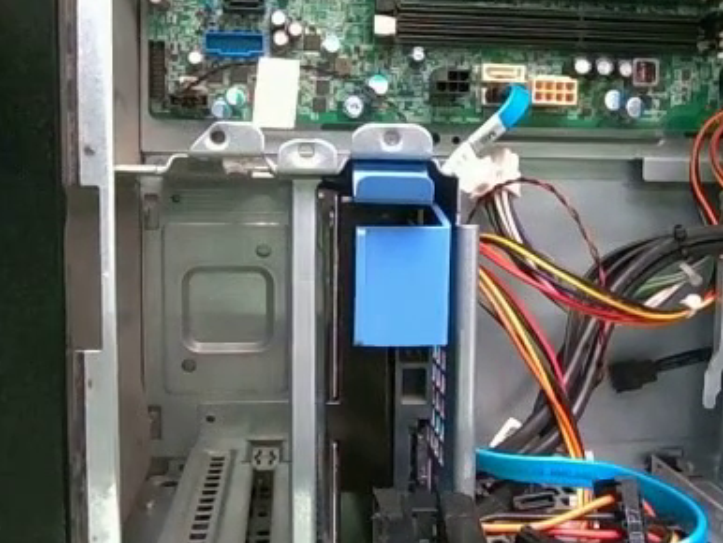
foreground pick, the disk at (396, 412) vs the spot at (201, 467): the disk at (396, 412)
closer one (the spot at (516, 42), the spot at (429, 186)): the spot at (429, 186)
the spot at (178, 437) → the disk at (396, 412) length: 17.3 cm
viewer distance to the spot at (137, 17): 27.3 cm
